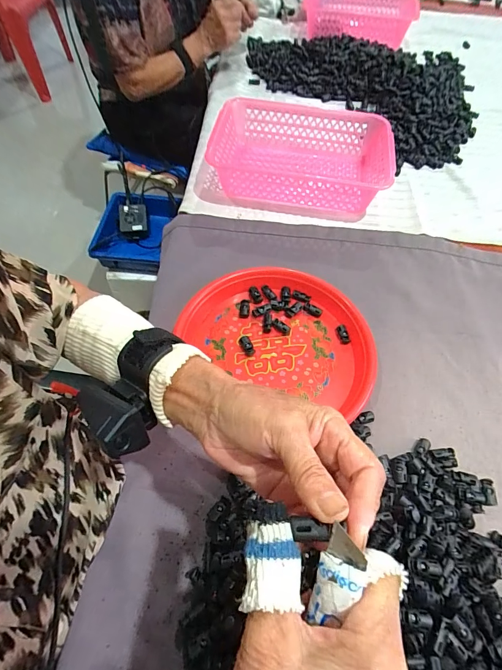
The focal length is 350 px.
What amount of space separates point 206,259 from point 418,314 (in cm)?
34.1

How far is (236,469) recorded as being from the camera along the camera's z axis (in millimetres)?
220

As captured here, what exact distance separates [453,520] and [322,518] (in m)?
0.276

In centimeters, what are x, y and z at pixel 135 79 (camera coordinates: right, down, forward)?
(-26.9, -59.3, 82.9)

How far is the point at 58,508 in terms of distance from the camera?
32.4 cm

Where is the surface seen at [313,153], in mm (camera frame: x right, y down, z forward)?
(126, -365, 713)

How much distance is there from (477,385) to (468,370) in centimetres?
2.1

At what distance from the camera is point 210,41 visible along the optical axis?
833mm

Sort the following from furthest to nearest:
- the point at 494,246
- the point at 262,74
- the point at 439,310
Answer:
the point at 262,74 > the point at 494,246 > the point at 439,310

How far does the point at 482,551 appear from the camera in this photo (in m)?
0.339

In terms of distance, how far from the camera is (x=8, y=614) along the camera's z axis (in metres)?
0.270

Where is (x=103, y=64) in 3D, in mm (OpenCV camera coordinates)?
(-345, -632, 835)

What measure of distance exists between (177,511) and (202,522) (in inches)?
1.17

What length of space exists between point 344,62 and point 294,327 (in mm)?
761

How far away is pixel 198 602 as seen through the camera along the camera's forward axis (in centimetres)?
32.4

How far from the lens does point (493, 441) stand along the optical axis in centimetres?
42.5

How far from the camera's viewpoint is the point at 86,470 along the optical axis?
0.365m

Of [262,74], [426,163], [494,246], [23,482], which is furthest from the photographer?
[262,74]

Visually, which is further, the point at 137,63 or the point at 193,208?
the point at 137,63

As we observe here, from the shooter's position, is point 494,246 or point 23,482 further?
point 494,246

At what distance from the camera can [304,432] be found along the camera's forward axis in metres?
0.189

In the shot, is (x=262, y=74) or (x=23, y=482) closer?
(x=23, y=482)

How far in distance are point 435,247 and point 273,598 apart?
0.594 metres
